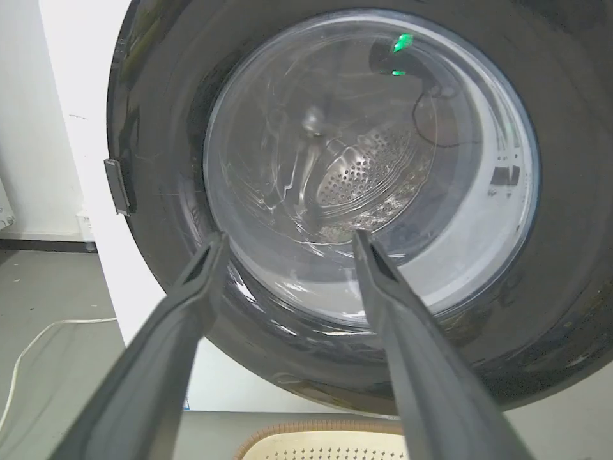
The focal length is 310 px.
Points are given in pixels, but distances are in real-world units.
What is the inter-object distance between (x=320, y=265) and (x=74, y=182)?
879mm

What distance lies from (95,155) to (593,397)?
0.995 metres

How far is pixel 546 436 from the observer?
0.576 m

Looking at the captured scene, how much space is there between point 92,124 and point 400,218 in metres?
0.381

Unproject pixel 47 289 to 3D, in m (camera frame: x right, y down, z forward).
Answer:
(-0.755, 0.173, 0.876)

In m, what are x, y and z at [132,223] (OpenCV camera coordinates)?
(-0.189, -0.006, 0.332)

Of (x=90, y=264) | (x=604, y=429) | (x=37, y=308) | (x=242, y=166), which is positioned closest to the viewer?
(x=242, y=166)

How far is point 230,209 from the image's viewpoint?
0.393m

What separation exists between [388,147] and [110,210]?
343mm

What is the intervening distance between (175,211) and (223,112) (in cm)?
12.2

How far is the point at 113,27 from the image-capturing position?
0.933 feet

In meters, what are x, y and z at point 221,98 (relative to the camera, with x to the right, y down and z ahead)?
(-0.091, -0.140, 0.327)

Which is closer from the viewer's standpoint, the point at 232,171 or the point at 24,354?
the point at 232,171

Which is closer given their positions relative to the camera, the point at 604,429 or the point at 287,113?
the point at 287,113

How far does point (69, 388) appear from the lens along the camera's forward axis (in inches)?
24.16

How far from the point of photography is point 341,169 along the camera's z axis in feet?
1.312

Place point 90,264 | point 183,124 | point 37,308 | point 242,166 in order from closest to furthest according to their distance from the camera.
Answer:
point 183,124 < point 242,166 < point 37,308 < point 90,264

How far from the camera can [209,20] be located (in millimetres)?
269

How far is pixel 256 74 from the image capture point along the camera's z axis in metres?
0.323

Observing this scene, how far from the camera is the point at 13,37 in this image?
0.718 m

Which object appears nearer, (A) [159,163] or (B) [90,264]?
(A) [159,163]

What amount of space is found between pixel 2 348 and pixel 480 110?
1.046 metres

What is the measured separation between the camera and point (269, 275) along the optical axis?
43.5 cm
